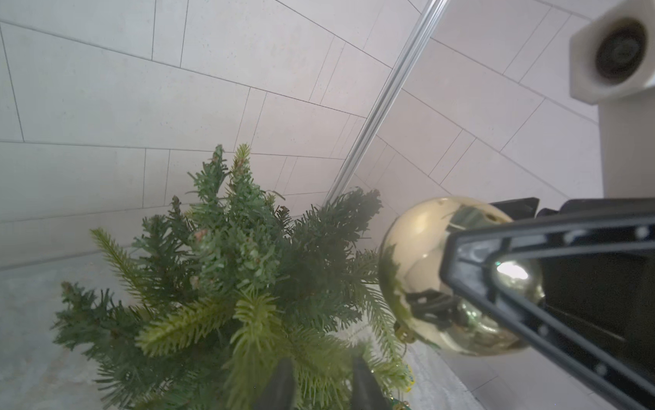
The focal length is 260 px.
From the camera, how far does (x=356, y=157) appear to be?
0.797 metres

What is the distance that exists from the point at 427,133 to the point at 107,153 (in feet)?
2.202

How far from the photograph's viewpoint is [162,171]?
47.4 centimetres

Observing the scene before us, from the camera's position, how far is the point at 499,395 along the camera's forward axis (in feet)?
2.029

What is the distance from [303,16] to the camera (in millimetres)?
465

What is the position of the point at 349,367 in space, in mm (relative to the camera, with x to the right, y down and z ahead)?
(12, 88, 144)

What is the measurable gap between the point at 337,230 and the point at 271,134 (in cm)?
45.4

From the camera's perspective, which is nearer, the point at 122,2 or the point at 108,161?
the point at 122,2

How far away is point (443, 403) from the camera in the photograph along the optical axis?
0.543 m

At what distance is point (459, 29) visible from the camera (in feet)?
2.022

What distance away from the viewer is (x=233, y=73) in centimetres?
44.8

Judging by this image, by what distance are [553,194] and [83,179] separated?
0.859 meters

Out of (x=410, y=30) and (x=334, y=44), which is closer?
(x=334, y=44)

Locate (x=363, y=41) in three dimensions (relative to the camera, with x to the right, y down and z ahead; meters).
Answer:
(0.077, -0.327, 0.572)

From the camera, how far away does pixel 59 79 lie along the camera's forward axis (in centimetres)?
32.5

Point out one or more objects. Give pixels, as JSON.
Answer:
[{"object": "pale gold ornament", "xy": [415, 271]}]

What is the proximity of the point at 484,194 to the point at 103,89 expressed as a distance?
0.733m

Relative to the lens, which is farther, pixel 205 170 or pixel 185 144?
pixel 185 144
